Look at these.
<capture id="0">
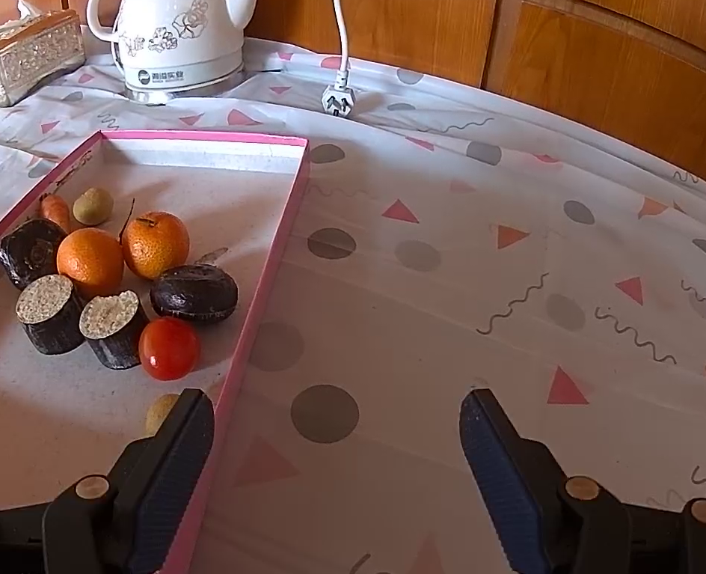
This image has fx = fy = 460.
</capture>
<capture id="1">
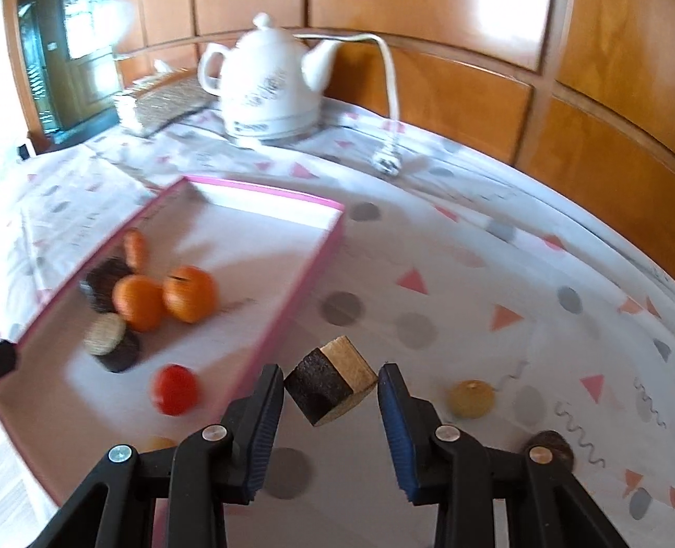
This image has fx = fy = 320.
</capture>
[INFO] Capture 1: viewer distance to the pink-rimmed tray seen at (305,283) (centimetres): 22.1
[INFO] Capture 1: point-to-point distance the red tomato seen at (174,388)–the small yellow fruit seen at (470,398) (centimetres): 17.3
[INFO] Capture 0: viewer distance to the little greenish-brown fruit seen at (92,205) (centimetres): 26.6
